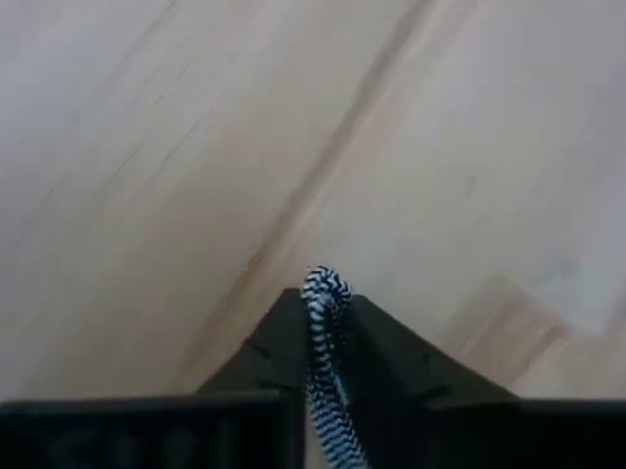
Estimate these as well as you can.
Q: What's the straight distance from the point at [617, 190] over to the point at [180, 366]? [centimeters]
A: About 14.2 cm
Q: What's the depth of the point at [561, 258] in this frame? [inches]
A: About 5.2 in
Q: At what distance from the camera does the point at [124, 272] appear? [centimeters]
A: About 10.8 cm
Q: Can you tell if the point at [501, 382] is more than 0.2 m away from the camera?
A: No
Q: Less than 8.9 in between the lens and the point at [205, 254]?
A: Yes
